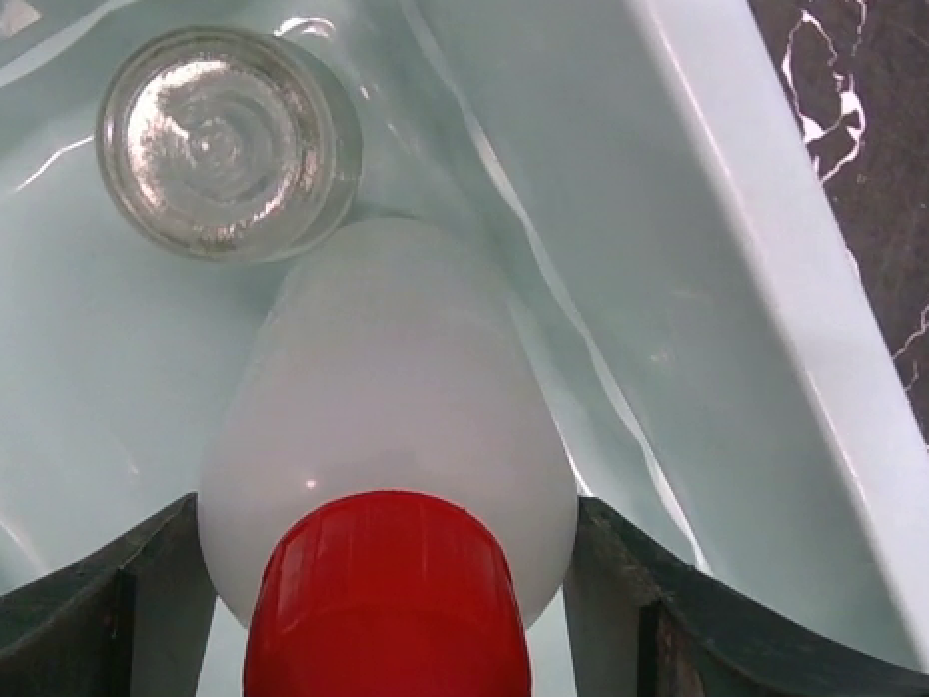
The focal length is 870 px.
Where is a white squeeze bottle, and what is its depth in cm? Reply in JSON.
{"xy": [386, 494], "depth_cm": 10.7}
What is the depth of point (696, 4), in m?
0.088
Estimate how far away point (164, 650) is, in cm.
11.8
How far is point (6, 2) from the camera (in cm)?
21.2
